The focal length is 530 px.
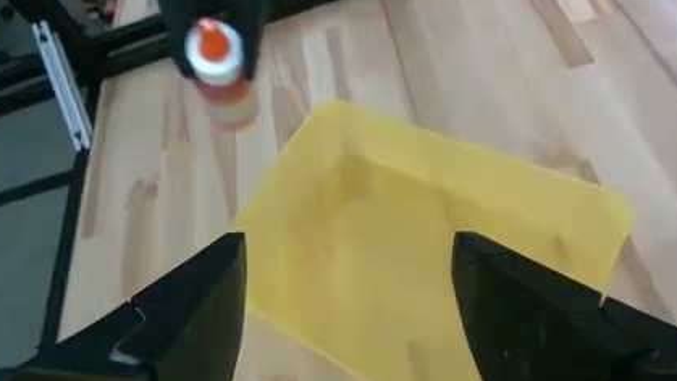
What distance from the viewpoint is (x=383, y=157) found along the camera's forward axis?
47.6cm

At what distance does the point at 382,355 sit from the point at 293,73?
32.2 cm

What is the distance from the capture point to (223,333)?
8.5cm

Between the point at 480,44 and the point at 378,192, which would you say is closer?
the point at 378,192

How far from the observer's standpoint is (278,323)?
431 mm

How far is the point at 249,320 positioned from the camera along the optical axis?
1.446 feet

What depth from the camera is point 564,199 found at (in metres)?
0.377

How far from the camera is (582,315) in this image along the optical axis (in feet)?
0.244

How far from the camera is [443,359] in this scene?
1.265 feet

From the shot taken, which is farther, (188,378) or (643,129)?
(643,129)

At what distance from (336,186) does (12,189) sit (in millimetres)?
1882

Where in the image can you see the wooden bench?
(572,13)

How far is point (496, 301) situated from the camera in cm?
9.4

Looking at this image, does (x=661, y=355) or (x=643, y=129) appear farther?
(x=643, y=129)

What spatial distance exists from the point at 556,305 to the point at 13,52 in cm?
283.1

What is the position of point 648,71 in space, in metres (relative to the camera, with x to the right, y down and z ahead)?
(0.266, -0.102, 0.461)

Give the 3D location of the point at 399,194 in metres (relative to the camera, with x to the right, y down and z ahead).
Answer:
(0.053, 0.003, 0.463)

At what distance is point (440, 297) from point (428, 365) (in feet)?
0.168
